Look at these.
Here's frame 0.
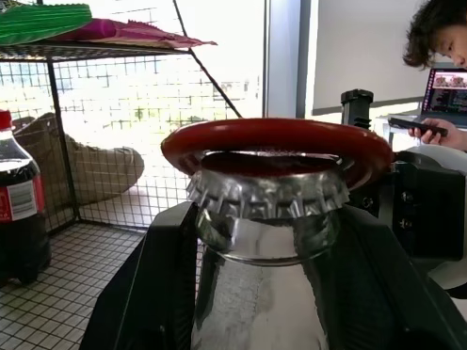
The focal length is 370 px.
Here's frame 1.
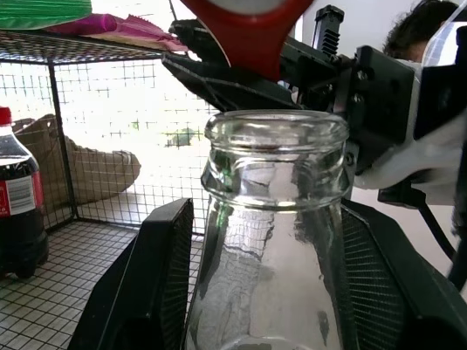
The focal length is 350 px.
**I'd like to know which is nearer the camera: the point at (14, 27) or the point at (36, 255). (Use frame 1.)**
The point at (14, 27)

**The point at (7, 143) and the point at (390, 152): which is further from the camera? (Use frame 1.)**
The point at (7, 143)

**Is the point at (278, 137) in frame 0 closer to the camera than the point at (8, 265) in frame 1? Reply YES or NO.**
YES

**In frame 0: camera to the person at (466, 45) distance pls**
93.7 cm

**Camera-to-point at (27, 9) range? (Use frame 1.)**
16.2 cm

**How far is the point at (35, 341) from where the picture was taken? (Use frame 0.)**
26.1 cm

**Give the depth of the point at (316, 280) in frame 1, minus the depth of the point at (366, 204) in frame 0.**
-7.8 cm

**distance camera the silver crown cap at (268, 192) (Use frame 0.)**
7.0 cm

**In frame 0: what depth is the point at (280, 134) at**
6.9 cm

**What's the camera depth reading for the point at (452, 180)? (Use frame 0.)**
14.4 cm

